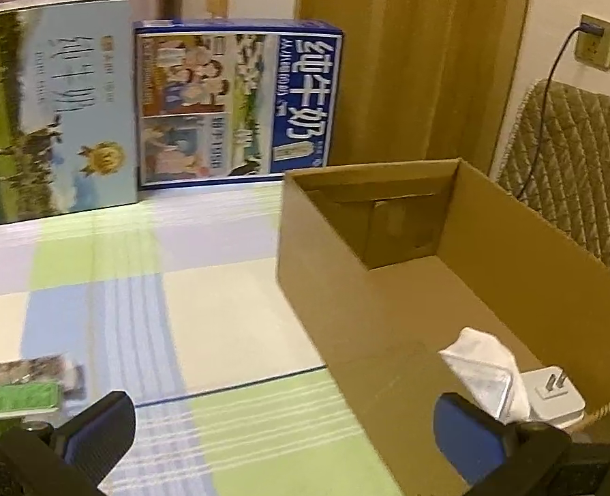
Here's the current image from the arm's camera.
which is nearer, the surface at [599, 381] or the surface at [380, 29] Answer: Between the surface at [599, 381] and the surface at [380, 29], the one closer to the camera is the surface at [599, 381].
Give the 3D distance separating the surface at [254, 272] and the surface at [238, 478]. Answer: The actual distance between the surface at [254, 272] and the surface at [238, 478] is close to 0.258 metres.
Can you tell if the surface at [274, 341] is closer to the camera than the surface at [254, 272]? (Y/N) Answer: Y.
The surface at [238, 478] — depth? Answer: In this image, the depth of the surface at [238, 478] is roughly 0.342 metres.
Camera-to-surface at [91, 61] range? Answer: The surface at [91, 61] sits 0.529 metres from the camera.
